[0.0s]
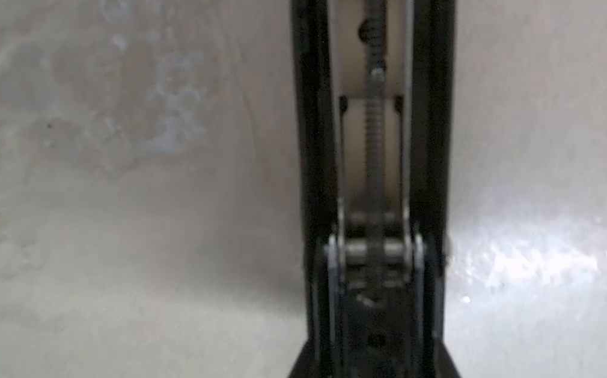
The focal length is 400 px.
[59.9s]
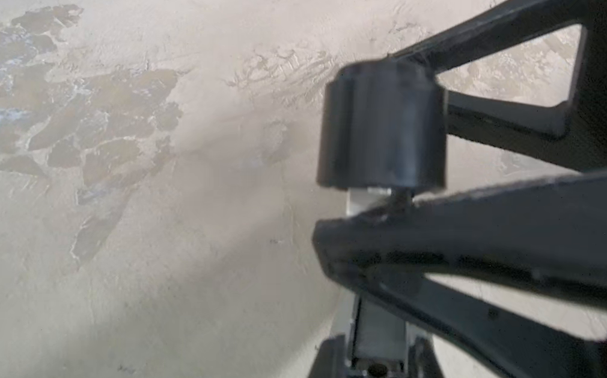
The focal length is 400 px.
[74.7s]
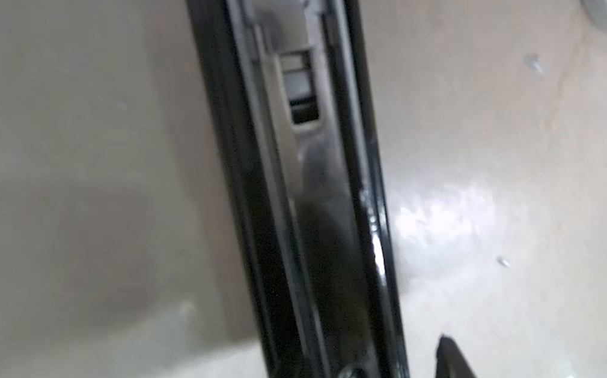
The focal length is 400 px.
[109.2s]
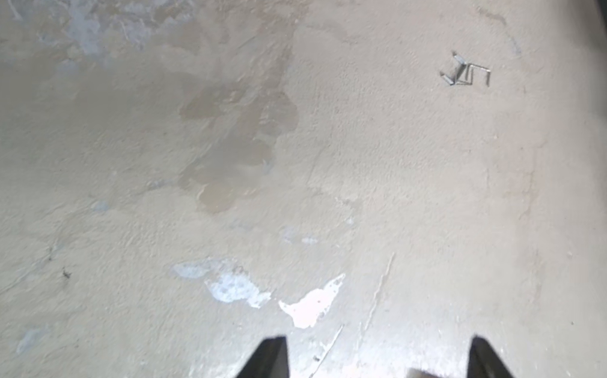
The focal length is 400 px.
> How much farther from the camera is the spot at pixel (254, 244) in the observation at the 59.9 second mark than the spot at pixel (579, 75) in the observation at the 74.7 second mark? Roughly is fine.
0.13 meters
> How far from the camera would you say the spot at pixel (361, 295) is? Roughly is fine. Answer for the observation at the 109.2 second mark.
approx. 0.20 meters
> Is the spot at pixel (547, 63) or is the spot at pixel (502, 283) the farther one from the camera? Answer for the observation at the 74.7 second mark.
the spot at pixel (502, 283)
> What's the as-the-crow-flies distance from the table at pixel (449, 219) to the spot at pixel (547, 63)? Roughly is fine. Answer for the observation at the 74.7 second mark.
approx. 0.05 meters
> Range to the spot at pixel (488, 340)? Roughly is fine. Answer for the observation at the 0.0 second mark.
approx. 0.11 meters
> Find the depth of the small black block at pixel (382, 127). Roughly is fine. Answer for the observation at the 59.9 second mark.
approx. 0.07 meters
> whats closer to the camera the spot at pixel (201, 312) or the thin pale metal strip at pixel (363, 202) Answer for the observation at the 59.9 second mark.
the thin pale metal strip at pixel (363, 202)
